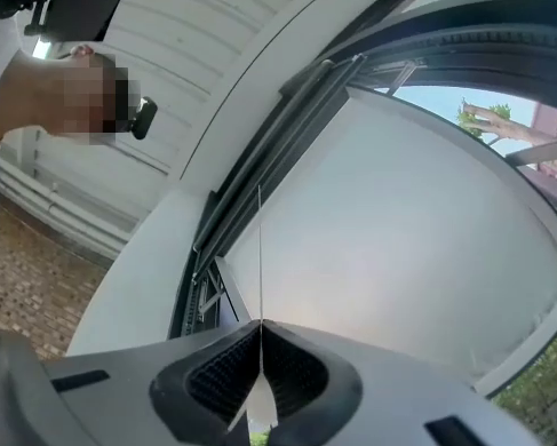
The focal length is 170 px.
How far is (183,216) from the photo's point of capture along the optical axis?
872mm

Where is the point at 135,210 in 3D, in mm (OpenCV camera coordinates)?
(-1483, -149, 1474)

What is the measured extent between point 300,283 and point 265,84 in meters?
1.230

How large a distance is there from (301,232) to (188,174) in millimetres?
1141

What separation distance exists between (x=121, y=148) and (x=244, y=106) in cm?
117.6

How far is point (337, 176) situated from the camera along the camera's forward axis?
18.44 inches

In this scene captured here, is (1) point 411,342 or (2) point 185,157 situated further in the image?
(2) point 185,157

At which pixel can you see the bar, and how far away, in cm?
[276, 134], 50.5 cm

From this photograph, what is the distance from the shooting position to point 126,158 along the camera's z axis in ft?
3.973

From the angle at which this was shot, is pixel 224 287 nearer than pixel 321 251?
No

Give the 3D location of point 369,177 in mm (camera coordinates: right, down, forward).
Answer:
(230, -115, 411)

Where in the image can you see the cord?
[260,261]

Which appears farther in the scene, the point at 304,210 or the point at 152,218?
the point at 152,218

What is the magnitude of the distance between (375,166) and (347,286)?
30.3 centimetres

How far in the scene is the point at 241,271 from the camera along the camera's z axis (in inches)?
24.43

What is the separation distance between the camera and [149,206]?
1499mm

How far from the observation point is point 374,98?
0.408 m

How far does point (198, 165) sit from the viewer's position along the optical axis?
3.952 feet

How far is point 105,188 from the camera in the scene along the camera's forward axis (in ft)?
4.158
